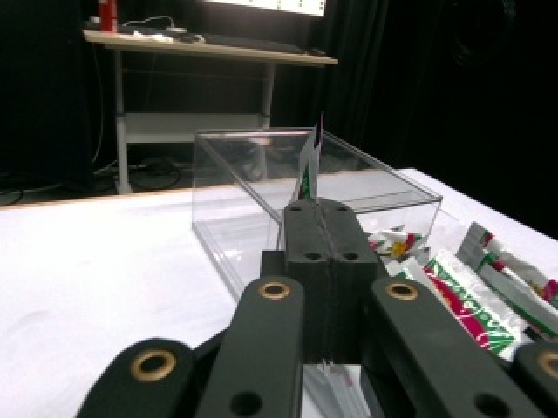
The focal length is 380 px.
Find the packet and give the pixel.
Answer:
[309, 164]

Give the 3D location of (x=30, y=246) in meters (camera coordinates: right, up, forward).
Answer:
(-0.237, -0.036, 0.357)

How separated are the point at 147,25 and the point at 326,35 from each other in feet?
3.227

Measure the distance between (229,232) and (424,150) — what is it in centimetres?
145.2

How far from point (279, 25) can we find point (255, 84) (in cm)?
32.1

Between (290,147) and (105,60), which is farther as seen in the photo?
(105,60)

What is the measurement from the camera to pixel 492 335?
0.677ft

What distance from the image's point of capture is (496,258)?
0.260 meters

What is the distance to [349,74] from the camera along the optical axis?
2.274 metres

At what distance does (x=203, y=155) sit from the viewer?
1.188ft

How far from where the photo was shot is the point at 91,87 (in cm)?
164.8

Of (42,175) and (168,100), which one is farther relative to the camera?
(168,100)

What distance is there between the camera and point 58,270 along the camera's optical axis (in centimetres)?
33.4

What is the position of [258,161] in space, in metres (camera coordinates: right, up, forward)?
(-0.022, 0.052, 0.414)

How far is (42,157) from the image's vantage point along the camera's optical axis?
4.939ft

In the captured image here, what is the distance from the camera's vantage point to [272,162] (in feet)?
1.395

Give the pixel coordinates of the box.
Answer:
(257, 187)

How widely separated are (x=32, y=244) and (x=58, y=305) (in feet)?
0.324

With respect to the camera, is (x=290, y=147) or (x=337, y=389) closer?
(x=337, y=389)
